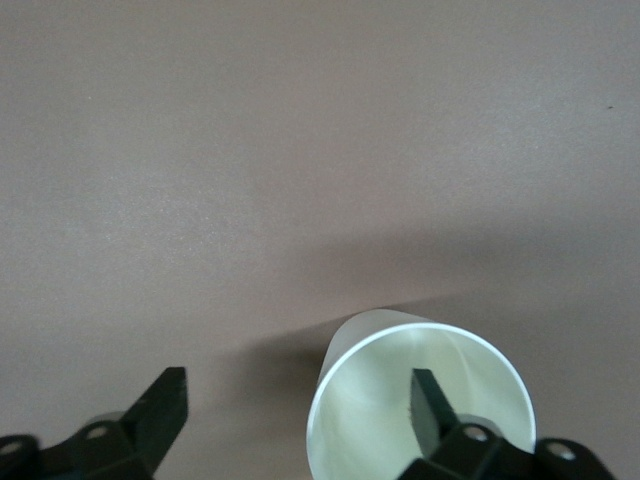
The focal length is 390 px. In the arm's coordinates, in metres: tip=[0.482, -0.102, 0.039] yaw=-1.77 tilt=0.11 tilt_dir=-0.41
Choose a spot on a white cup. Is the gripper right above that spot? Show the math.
White cup: pixel (361, 437)
Going straight down, the gripper lands at: (302, 360)
Offset right in the image ≈ 0.029 m
Offset up in the image ≈ -0.033 m
Image right, in the arm's axes = (cos(yaw), sin(yaw)) = (cos(-1.77), sin(-1.77)) = (-0.198, -0.980)
Image up, in the arm's axes = (-sin(yaw), cos(yaw)) = (0.980, -0.198)
Move = offset right × image right + offset up × image up = 0.029 × (-0.198, -0.980) + (-0.033) × (0.980, -0.198) = (-0.038, -0.022) m
Target = tip + move = (0.482, -0.102) + (-0.038, -0.022) = (0.444, -0.124) m
Length of the move = √((-0.038)² + (-0.022)²) = 0.044 m
Lined up (within 0.02 m)? 0.044 ≥ 0.02, so no
